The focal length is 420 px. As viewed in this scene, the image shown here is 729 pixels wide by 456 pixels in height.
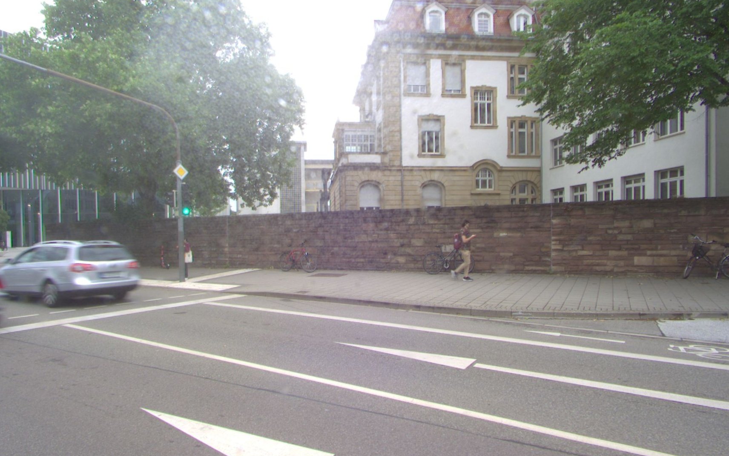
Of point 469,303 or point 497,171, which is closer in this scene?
point 469,303

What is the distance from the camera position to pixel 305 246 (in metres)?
17.0

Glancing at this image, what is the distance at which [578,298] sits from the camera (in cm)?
979

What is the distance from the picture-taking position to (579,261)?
1355 cm

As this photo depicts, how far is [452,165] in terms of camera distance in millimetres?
31589

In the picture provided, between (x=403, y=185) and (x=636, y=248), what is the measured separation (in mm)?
19043

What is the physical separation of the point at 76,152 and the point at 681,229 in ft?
71.6

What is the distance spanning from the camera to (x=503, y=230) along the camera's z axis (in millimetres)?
14289

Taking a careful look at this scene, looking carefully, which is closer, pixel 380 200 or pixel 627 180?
pixel 627 180

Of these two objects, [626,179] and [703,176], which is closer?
[703,176]

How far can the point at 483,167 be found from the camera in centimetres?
3174

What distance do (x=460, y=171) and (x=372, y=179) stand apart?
21.7 ft

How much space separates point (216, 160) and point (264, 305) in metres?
19.7

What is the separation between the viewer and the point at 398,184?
30.9m

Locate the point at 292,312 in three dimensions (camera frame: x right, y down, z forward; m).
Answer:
(-1.52, 1.71, 8.68)

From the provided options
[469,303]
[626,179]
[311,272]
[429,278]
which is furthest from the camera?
[626,179]

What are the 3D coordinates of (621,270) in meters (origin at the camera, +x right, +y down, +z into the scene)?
(7.91, 1.26, 13.16)

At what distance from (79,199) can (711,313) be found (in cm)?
6925

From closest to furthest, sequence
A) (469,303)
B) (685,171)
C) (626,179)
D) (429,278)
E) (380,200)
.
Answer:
(469,303) → (429,278) → (685,171) → (626,179) → (380,200)

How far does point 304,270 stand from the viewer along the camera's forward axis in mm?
16393

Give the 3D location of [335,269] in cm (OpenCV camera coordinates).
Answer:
(-114, 158, 1650)

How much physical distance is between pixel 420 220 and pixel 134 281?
31.0 feet

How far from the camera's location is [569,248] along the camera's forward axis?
13638 millimetres
